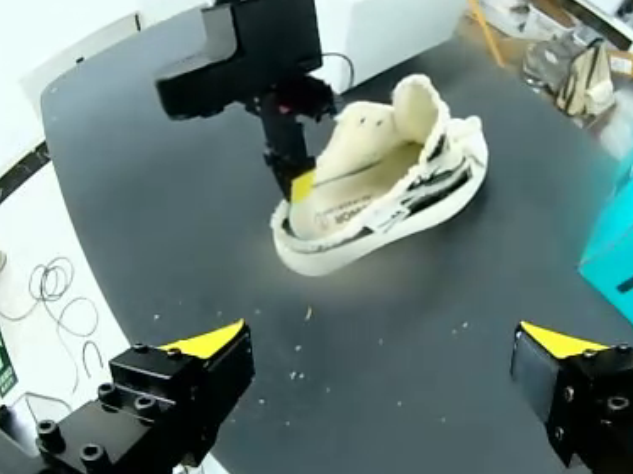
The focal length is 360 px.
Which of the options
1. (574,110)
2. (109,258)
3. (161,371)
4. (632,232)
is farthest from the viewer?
(574,110)

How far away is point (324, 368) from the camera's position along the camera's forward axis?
296mm

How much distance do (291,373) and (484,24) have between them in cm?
220.7

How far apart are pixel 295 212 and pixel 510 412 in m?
0.28

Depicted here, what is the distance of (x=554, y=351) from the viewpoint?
0.08m

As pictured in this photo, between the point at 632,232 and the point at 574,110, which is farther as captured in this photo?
the point at 574,110

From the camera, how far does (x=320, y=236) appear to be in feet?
1.08

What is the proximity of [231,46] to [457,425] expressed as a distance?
344 mm

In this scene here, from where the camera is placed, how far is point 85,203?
366 millimetres

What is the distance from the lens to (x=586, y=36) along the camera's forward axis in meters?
1.50

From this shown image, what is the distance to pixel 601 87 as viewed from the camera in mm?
1240

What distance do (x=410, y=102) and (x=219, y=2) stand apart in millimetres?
196

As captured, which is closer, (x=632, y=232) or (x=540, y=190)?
(x=632, y=232)

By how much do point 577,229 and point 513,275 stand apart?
0.14 m

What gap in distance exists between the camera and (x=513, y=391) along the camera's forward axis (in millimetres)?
281

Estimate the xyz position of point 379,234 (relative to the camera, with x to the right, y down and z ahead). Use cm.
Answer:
(5.7, -0.2, 31.8)

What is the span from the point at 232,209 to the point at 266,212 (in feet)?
0.12

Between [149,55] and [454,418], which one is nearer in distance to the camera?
[454,418]

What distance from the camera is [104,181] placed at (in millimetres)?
380

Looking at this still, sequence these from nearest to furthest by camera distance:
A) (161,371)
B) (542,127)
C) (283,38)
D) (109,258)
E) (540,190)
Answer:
(161,371)
(283,38)
(109,258)
(540,190)
(542,127)

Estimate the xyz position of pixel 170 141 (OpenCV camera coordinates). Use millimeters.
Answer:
(-187, -113, 409)

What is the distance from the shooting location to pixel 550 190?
0.40 meters

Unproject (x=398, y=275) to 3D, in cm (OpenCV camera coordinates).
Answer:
(7.9, 3.7, 33.9)
